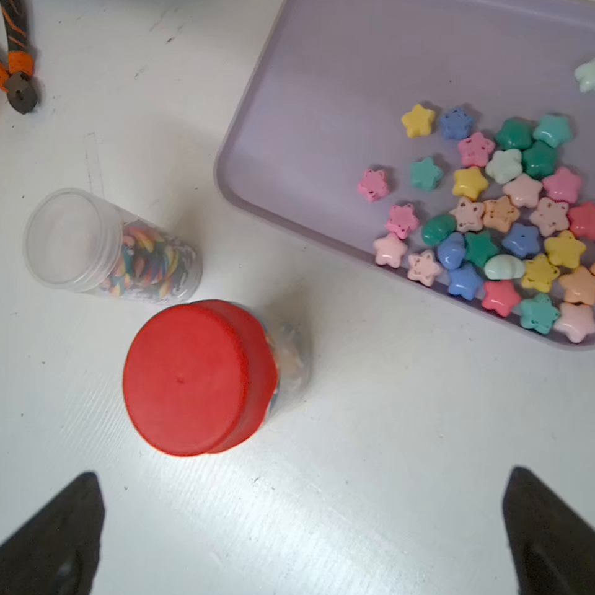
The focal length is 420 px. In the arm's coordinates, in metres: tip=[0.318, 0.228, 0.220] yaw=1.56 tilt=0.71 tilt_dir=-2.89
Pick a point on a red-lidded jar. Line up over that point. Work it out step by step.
Red-lidded jar: at (196, 376)
Spot straight below the gripper: (358, 405)
Offset right in the image: about -0.065 m
Offset up in the image: about 0.021 m
Image right, in the arm's axes = (cos(yaw), sin(yaw)) = (cos(1.56), sin(1.56)) = (0.011, 1.000)
Image up, in the arm's axes = (-sin(yaw), cos(yaw)) = (-1.000, 0.011)
Move = offset right * image right + offset up * image up = -0.065 * (0.011, 1.000) + 0.021 * (-1.000, 0.011) = (-0.022, -0.065) m
Goal = tip + move = (0.318, 0.228) + (-0.022, -0.065) = (0.296, 0.163) m
Length of the move = sqrt((-0.022)^2 + (-0.065)^2) = 0.069 m
Lined up already (within 0.02 m)? 0.069 >= 0.02, so no
